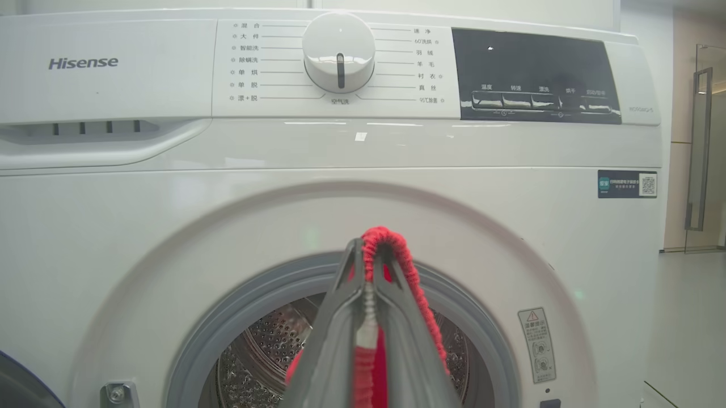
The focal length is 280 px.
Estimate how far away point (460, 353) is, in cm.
27.4
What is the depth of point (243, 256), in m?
0.217
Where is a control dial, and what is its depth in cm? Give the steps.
Pixel: (339, 51)
Endpoints: (303, 52), (375, 52)
Size in pixels = 375 - 303 = 72 px
Real size ≈ 5.0 cm
Distance from the camera = focal length · real size / size in pixels = 280 · 5.0 / 72 = 19.4 cm
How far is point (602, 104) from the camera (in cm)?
23.2
